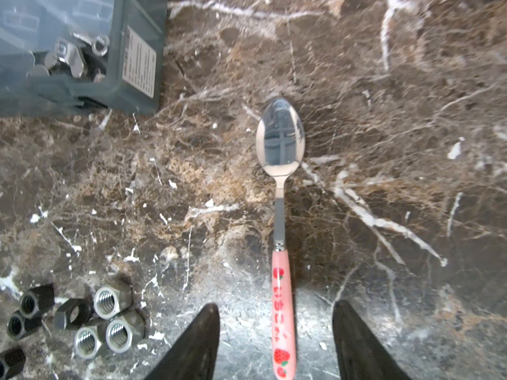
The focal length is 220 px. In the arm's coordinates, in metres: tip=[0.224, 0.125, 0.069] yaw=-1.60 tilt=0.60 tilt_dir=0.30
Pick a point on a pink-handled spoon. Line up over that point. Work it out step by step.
Pink-handled spoon: pixel (280, 139)
Where the gripper would land: (290, 280)
Gap right in the image ≈ -0.004 m
Gap up in the image ≈ 0.085 m
Image right, in the arm's axes = (cos(yaw), sin(yaw)) = (cos(-1.60), sin(-1.60)) = (-0.029, -1.000)
Image up, in the arm's axes = (-sin(yaw), cos(yaw)) = (1.000, -0.029)
Move = gap right × image right + gap up × image up = -0.004 × (-0.029, -1.000) + 0.085 × (1.000, -0.029) = (0.085, 0.002) m
Target = tip + move = (0.224, 0.125) + (0.085, 0.002) = (0.309, 0.127) m
Length of the move = √(0.085² + 0.002²) = 0.085 m
Lined up before the move (within 0.02 m)? 0.085 ≥ 0.02, so no
